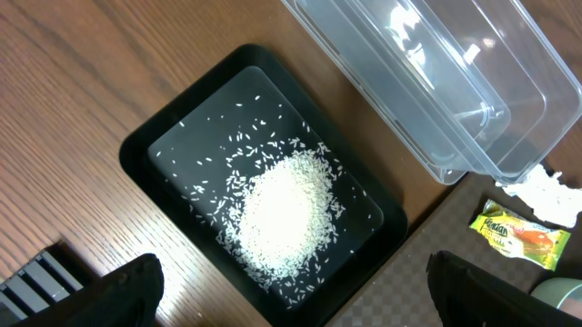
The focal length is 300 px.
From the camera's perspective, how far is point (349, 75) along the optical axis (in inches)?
14.07

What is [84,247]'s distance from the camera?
311 millimetres

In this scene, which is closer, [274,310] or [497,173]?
[497,173]

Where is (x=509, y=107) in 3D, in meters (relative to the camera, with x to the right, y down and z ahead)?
(0.267, -0.070, 0.362)

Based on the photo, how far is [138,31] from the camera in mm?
323

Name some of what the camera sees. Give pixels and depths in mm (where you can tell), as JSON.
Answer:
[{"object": "clear tub", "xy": [436, 82]}, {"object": "rice", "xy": [286, 209], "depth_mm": 342}, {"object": "black tray", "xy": [182, 144], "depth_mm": 326}]

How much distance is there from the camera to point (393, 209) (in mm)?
349

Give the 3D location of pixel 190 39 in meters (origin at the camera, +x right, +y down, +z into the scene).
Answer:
(-0.116, -0.141, 0.331)

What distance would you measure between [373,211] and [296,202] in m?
0.10

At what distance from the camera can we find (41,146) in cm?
30.7

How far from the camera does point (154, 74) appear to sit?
32.5 cm

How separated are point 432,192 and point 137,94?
368mm

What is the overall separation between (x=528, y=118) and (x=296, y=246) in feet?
0.99

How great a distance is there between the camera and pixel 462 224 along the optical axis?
375 millimetres

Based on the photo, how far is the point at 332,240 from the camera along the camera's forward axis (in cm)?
35.0

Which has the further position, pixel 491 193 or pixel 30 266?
pixel 491 193

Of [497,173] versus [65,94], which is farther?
[65,94]

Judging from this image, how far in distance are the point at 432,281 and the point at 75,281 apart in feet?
1.14
